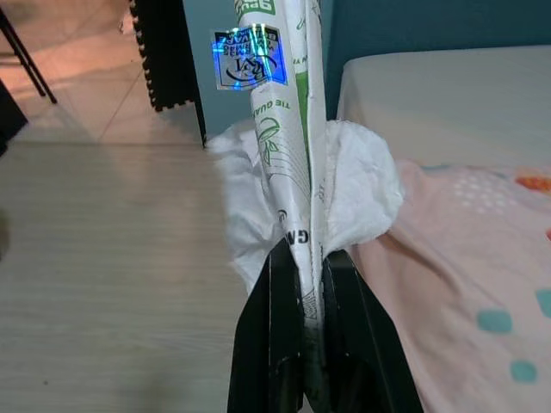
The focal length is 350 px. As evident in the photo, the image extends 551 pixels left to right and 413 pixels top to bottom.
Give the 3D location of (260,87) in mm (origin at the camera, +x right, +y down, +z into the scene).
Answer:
(-5, -37, 112)

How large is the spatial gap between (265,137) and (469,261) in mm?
289

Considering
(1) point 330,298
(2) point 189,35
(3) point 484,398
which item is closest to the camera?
(1) point 330,298

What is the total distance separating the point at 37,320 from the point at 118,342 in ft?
0.76

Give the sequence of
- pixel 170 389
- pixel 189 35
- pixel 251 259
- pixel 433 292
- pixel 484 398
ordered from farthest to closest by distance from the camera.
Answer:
1. pixel 189 35
2. pixel 170 389
3. pixel 433 292
4. pixel 484 398
5. pixel 251 259

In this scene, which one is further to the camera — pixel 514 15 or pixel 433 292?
pixel 514 15

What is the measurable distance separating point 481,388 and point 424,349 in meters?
0.05

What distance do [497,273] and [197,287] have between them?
0.80 m

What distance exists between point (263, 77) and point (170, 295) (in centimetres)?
93.0

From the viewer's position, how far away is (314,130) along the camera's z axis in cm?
11.1

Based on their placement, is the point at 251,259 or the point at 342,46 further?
the point at 342,46

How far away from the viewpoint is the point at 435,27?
0.93 metres

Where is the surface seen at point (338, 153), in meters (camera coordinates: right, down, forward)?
(0.023, -0.017, 0.127)

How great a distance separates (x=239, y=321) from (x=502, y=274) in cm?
31.0

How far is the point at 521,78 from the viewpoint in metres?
0.86

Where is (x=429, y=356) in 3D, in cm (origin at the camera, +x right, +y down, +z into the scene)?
(13.1, 13.2, 29.8)

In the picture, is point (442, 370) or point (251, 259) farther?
point (442, 370)

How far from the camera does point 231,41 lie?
0.11 meters

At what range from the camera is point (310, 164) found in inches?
4.04

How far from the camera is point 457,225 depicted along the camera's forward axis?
1.134 feet

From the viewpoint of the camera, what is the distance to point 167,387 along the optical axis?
2.649 feet

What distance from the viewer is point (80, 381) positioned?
0.82m

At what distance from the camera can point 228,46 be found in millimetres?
113
